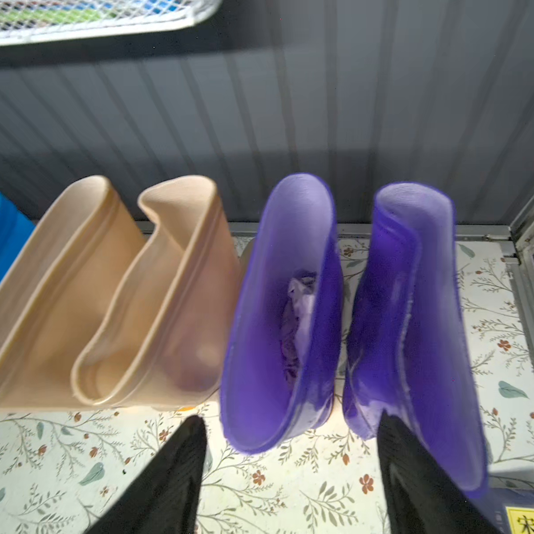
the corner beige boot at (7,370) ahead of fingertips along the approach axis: 2.8 in
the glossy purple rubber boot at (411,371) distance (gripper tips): 3.1 in
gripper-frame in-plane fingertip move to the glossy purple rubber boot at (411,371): Right 2.2 in, then down 1.0 in
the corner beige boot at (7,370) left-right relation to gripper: Left
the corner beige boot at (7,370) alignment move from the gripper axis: Left 6.9 in, then down 1.9 in
